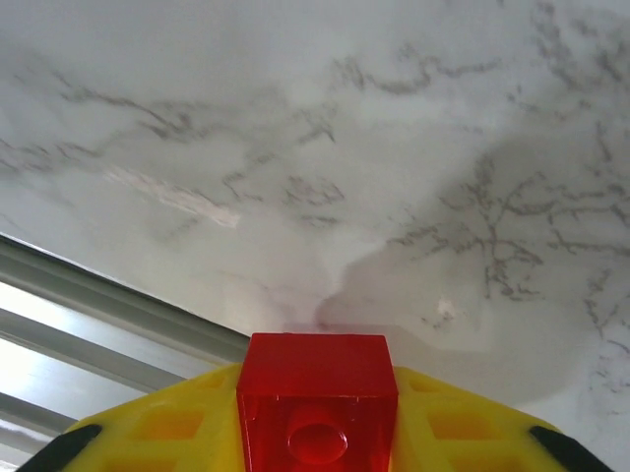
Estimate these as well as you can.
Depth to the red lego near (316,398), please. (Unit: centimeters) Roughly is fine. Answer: I'd say 8cm.
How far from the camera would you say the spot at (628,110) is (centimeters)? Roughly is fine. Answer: The depth is 8cm.
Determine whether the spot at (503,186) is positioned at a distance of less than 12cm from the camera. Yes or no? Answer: Yes
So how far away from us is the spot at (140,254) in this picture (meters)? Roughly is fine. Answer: Maybe 0.10m.
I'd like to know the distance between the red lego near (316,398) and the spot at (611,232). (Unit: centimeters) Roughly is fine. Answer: roughly 8cm
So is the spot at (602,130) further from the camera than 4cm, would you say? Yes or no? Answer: Yes
